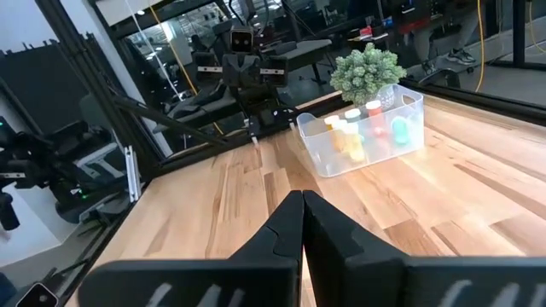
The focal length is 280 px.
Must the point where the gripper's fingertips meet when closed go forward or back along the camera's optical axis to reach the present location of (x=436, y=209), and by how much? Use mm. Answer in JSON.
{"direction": "forward", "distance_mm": 203}

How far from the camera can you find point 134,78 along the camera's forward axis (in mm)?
3303

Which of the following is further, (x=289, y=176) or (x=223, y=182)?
(x=223, y=182)

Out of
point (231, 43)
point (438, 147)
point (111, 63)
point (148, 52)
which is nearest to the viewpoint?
point (438, 147)

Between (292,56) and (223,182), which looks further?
(292,56)

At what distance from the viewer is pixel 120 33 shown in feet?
10.85

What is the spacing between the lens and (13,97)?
2279 mm

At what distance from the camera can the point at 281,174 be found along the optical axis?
0.52 m

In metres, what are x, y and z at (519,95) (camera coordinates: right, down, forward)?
(1.910, -0.457, 2.170)

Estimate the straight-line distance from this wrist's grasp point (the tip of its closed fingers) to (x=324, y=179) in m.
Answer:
0.35

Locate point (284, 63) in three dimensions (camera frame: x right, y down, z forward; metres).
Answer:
(0.011, -0.190, 0.588)

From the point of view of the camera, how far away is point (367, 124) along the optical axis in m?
0.41

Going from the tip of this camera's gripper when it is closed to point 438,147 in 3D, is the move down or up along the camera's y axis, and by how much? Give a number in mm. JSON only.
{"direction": "up", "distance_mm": 26}

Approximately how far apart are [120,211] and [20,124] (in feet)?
8.20

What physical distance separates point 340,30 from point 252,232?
346.6 centimetres

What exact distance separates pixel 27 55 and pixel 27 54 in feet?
0.06

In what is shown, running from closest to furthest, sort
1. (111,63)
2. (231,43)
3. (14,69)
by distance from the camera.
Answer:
(231,43) < (14,69) < (111,63)

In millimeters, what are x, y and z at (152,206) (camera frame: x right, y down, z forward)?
(-270, 115, 585)

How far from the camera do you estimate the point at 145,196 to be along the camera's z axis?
655mm

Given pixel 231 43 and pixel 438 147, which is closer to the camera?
pixel 438 147

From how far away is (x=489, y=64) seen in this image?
9.851ft

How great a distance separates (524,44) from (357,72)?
125.44 inches

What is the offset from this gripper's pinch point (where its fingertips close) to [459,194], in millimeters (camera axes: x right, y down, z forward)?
(200, 31, 210)

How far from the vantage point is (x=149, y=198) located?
635 millimetres

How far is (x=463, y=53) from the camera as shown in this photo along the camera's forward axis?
10.329 ft

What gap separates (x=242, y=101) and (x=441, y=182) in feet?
1.72

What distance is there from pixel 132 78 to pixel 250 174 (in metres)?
3.32
